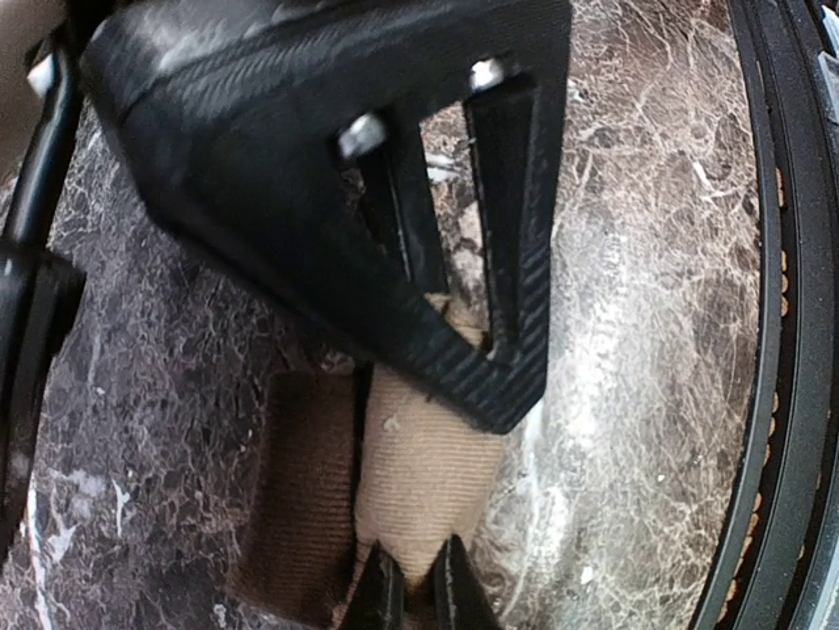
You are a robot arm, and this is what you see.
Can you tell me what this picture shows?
A black gripper is over a tan piece of ribbed fabric, with a dark brown piece of ribbed fabric beside it, on a marble-patterned surface.
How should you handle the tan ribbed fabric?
Pinch it gently, without snagging the knit.
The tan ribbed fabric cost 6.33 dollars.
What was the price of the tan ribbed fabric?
It cost 6.33 dollars.
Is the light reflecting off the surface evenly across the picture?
No, there is a bright glare on the right side while the left side is darker.
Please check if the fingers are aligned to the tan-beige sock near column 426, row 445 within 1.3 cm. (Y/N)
N
